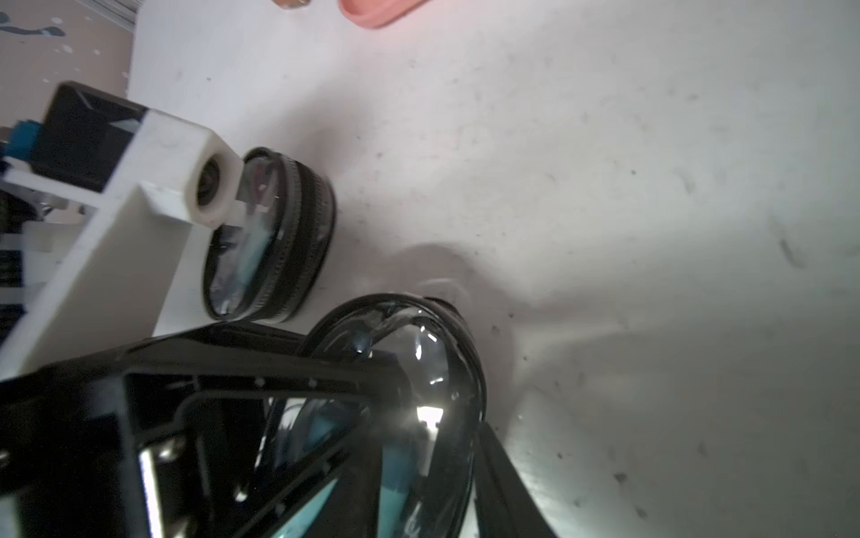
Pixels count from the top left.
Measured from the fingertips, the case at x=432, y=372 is 2.1 cm away.
